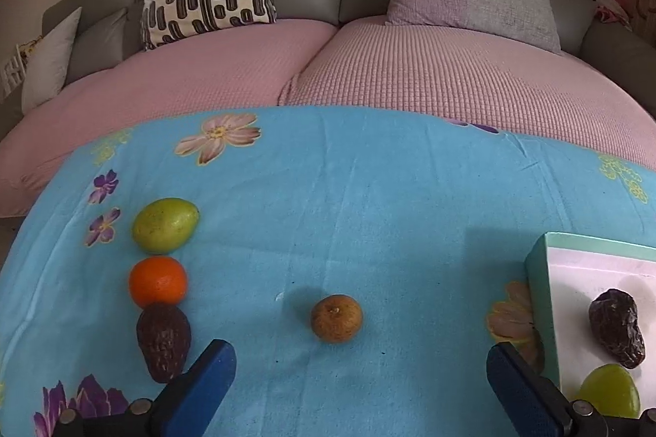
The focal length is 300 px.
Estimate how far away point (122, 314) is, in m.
0.158
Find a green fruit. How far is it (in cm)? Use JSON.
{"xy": [165, 223], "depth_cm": 17.3}
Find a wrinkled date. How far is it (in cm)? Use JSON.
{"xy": [612, 314], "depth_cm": 12.7}
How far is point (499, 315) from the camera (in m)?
0.164
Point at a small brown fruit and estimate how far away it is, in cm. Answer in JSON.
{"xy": [335, 318], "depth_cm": 14.4}
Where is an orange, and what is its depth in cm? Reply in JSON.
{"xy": [157, 278], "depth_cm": 14.9}
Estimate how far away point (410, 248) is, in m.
0.189
